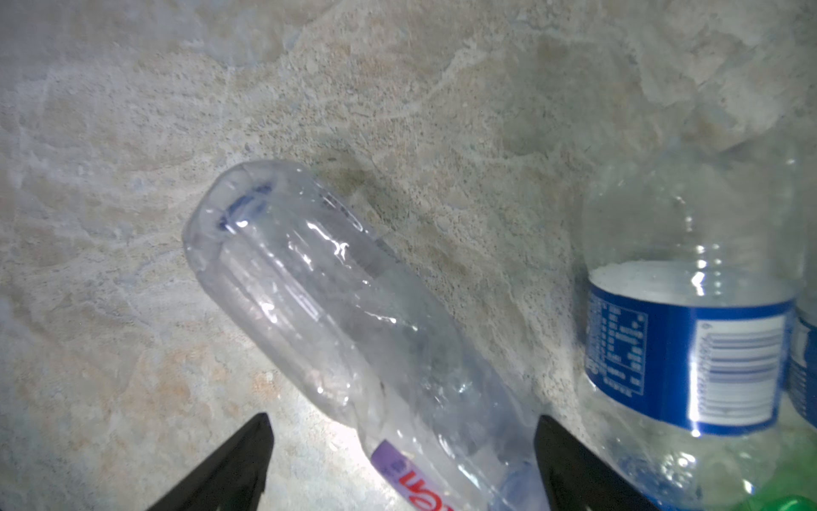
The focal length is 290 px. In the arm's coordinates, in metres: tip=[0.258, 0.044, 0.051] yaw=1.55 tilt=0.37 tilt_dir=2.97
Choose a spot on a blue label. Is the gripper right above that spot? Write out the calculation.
Blue label: at (690, 364)
Where the gripper would land: (400, 428)
Gap right in the image ≈ 0.093 m
Gap up in the image ≈ 0.021 m
Image right, in the arm's axes = (cos(yaw), sin(yaw)) = (cos(1.55), sin(1.55)) = (0.021, 1.000)
Image up, in the arm's axes = (-sin(yaw), cos(yaw)) = (-1.000, 0.021)
Move = gap right × image right + gap up × image up = 0.093 × (0.021, 1.000) + 0.021 × (-1.000, 0.021) = (-0.019, 0.093) m
Goal = tip + move = (0.258, 0.044) + (-0.019, 0.093) = (0.239, 0.137) m
Length of the move = √((-0.019)² + 0.093²) = 0.095 m
Lined up (within 0.02 m)? 0.095 ≥ 0.02, so no
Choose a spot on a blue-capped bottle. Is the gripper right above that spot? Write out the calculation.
Blue-capped bottle: at (693, 316)
Where the gripper would land: (400, 428)
Gap right in the image ≈ 0.091 m
Gap up in the image ≈ 0.036 m
Image right, in the arm's axes = (cos(yaw), sin(yaw)) = (cos(1.55), sin(1.55)) = (0.021, 1.000)
Image up, in the arm's axes = (-sin(yaw), cos(yaw)) = (-1.000, 0.021)
Move = gap right × image right + gap up × image up = 0.091 × (0.021, 1.000) + 0.036 × (-1.000, 0.021) = (-0.034, 0.092) m
Goal = tip + move = (0.258, 0.044) + (-0.034, 0.092) = (0.224, 0.136) m
Length of the move = √((-0.034)² + 0.092²) = 0.098 m
Lined up (within 0.02 m)? 0.098 ≥ 0.02, so no
